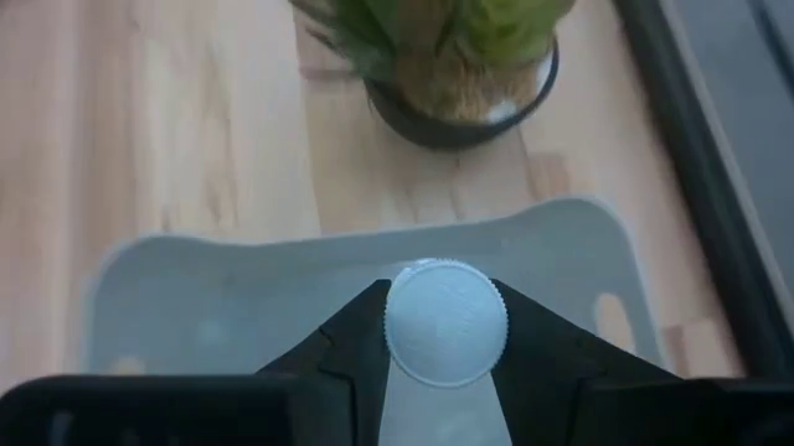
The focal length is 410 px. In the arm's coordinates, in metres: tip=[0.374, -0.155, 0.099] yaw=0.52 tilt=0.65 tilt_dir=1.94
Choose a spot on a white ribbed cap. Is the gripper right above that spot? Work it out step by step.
White ribbed cap: pixel (446, 323)
Spot straight below the gripper: (438, 293)
Offset right in the picture ≈ -0.004 m
Offset up in the picture ≈ -0.009 m
Picture right, in the arm's axes = (cos(yaw), sin(yaw)) = (cos(0.52), sin(0.52)) = (0.868, 0.497)
Picture up, in the arm's axes = (-sin(yaw), cos(yaw)) = (-0.497, 0.868)
Move = offset right × picture right + offset up × picture up = -0.004 × (0.868, 0.497) + (-0.009) × (-0.497, 0.868) = (0.001, -0.010) m
New position = tip + move = (0.374, -0.155) + (0.001, -0.010) = (0.375, -0.165) m
Length of the move = √(0.001² + (-0.010)²) = 0.010 m
Lined up (within 0.02 m)? 0.010 < 0.02, so yes
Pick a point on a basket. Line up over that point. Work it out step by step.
Basket: pixel (223, 309)
Spot straight below the gripper: (438, 293)
Offset right in the picture ≈ -0.088 m
Offset up in the picture ≈ 0.003 m
Picture right, in the arm's axes = (cos(yaw), sin(yaw)) = (cos(0.52), sin(0.52)) = (0.868, 0.497)
Picture up, in the arm's axes = (-sin(yaw), cos(yaw)) = (-0.497, 0.868)
Move = offset right × picture right + offset up × picture up = -0.088 × (0.868, 0.497) + 0.003 × (-0.497, 0.868) = (-0.078, -0.041) m
New position = tip + move = (0.374, -0.155) + (-0.078, -0.041) = (0.296, -0.196) m
Length of the move = √((-0.078)² + (-0.041)²) = 0.088 m
Lined up to begin with (within 0.02 m)? 0.088 ≥ 0.02, so no
